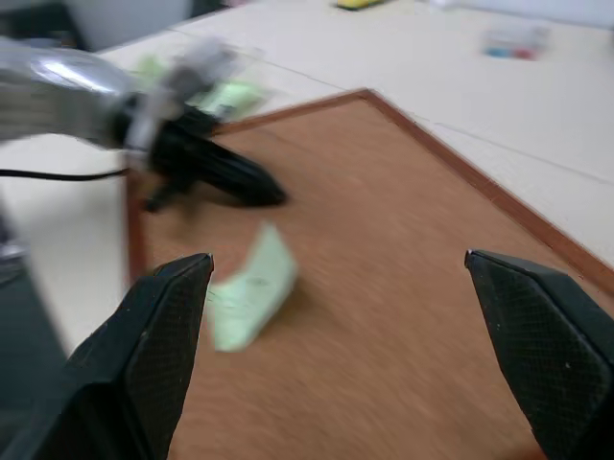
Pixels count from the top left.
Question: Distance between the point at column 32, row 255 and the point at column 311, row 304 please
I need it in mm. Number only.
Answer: 229

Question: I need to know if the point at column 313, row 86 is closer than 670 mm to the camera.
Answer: yes

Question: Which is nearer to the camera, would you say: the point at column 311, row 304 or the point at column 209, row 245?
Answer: point at column 311, row 304

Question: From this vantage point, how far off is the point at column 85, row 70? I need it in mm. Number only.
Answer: 274

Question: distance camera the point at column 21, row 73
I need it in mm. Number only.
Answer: 252

